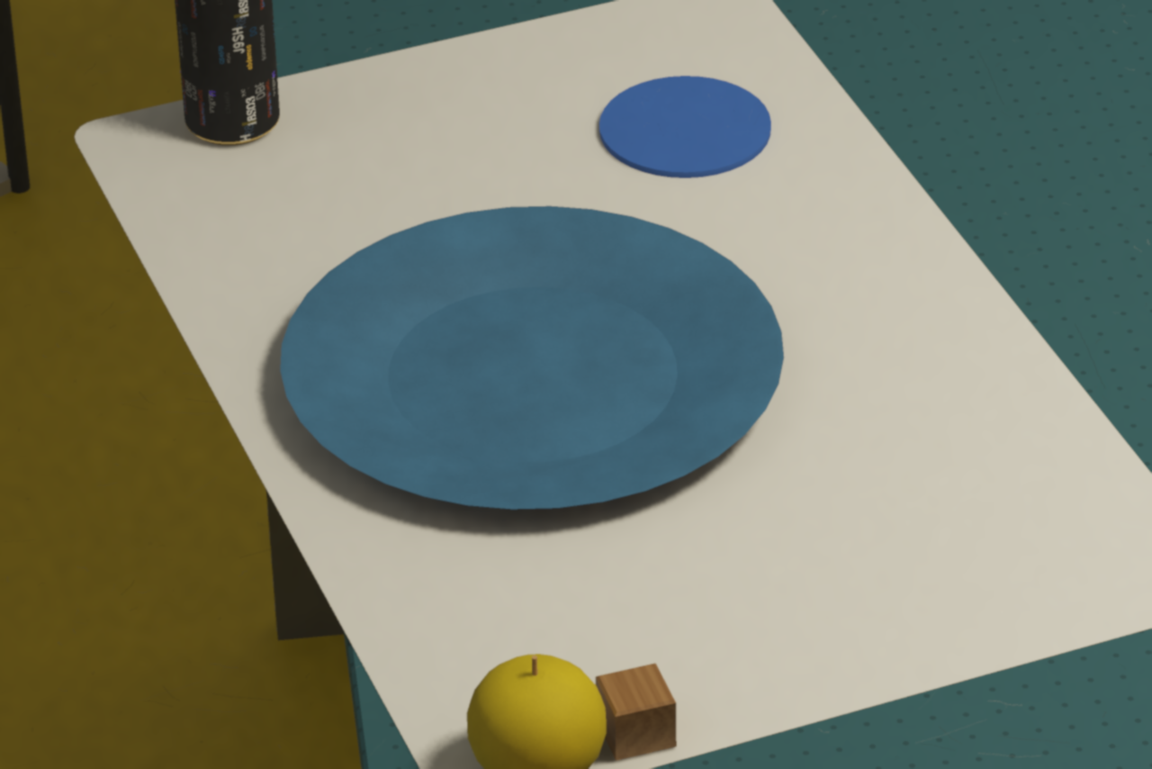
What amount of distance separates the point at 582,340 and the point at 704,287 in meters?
0.07

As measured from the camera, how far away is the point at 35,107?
407.4 centimetres

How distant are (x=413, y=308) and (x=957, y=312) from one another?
0.935ft

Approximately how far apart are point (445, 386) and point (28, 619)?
122.8 centimetres

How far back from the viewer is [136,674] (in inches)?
136.17

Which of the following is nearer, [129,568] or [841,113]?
[841,113]

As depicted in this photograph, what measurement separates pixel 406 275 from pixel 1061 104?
39.8cm

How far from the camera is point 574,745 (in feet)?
6.82

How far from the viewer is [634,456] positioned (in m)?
2.29

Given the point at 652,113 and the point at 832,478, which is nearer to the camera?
the point at 832,478

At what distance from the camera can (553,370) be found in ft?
7.74

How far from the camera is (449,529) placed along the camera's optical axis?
7.430 feet

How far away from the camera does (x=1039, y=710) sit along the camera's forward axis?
215.1 centimetres

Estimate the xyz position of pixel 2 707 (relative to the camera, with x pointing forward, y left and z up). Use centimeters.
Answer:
(343.2, 43.0, -24.2)

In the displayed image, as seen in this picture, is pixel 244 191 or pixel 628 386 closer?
pixel 628 386

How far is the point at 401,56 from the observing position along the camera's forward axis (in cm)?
260.5

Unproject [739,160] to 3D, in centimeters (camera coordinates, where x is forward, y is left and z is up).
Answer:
(250.8, -9.0, 12.3)

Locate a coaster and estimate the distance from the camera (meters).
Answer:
[685, 127], 2.535 meters
